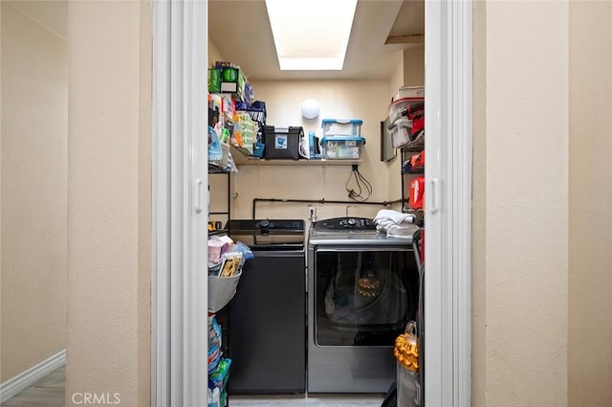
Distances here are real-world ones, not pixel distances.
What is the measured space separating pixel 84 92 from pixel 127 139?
0.20 metres

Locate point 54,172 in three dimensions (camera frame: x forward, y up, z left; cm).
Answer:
(236, 21, 172)

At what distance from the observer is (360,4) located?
2.01 meters

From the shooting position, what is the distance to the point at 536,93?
1007 mm

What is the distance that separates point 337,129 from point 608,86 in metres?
2.14

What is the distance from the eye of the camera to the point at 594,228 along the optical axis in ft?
3.46

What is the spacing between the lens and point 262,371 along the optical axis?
6.59ft

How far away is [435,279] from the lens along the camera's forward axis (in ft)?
3.79

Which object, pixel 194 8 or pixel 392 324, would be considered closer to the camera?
pixel 194 8

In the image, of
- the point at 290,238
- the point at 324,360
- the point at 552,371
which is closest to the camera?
the point at 552,371

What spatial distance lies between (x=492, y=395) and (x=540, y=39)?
105cm

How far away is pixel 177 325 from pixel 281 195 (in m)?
2.17

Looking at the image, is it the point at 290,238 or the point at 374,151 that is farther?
the point at 374,151

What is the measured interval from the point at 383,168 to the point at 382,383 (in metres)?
1.88

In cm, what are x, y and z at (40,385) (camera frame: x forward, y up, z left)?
(215, -114, 166)

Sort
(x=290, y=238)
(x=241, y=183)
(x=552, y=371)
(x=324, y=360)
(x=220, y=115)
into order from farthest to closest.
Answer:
(x=241, y=183)
(x=290, y=238)
(x=324, y=360)
(x=220, y=115)
(x=552, y=371)

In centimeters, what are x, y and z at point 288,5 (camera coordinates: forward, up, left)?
(247, 143, 13)

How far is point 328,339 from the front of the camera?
81.4 inches

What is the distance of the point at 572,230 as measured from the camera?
3.45 feet

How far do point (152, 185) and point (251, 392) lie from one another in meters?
1.49

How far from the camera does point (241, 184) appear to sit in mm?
3256

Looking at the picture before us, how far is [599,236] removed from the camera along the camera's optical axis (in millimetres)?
1055

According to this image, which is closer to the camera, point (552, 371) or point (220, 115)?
point (552, 371)
